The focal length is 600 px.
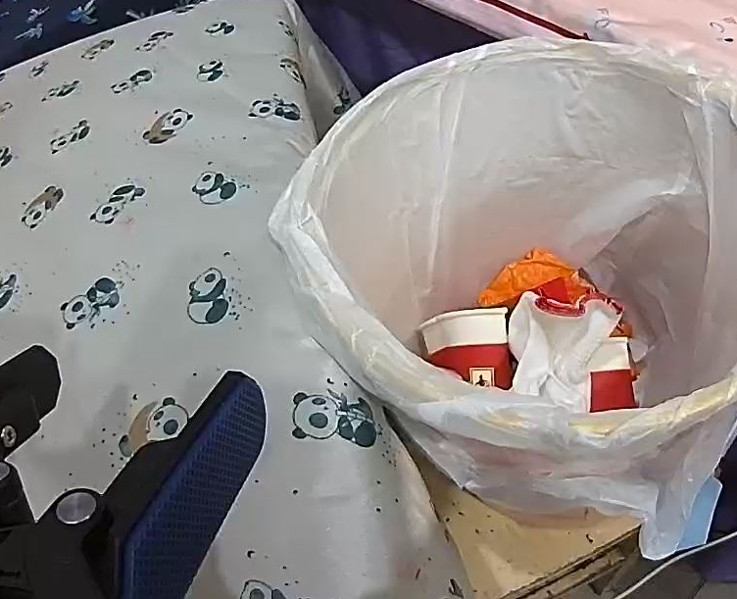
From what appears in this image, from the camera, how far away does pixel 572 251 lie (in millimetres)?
433

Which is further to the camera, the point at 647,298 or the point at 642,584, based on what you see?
the point at 642,584

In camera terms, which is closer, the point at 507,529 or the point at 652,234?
the point at 652,234

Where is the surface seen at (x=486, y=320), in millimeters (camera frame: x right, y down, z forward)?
(68, 12, 350)

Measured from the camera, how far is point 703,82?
0.278m

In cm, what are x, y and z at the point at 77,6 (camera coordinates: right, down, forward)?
(-42.9, -37.5, 70.8)

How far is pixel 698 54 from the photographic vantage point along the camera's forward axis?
288 millimetres

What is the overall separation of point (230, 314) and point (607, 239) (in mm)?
272

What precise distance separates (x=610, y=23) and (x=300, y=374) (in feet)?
0.894

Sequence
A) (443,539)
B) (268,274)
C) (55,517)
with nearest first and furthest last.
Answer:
(55,517) < (443,539) < (268,274)

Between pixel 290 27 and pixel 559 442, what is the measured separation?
0.426 m

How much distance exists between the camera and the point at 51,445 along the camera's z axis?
246mm

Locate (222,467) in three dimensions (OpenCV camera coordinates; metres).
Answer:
(-0.026, 0.029, 0.102)

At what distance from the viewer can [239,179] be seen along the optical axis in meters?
0.332

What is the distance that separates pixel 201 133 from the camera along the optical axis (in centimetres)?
37.5

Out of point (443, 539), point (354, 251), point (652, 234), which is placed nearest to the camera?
point (443, 539)

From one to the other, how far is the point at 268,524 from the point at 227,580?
0.088ft

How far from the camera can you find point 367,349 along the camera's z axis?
0.770ft

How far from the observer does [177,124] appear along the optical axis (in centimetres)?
38.6

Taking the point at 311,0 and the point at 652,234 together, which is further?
the point at 311,0

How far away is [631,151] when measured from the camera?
35.0 cm

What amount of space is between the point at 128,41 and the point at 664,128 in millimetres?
463

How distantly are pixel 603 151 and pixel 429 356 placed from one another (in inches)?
6.98
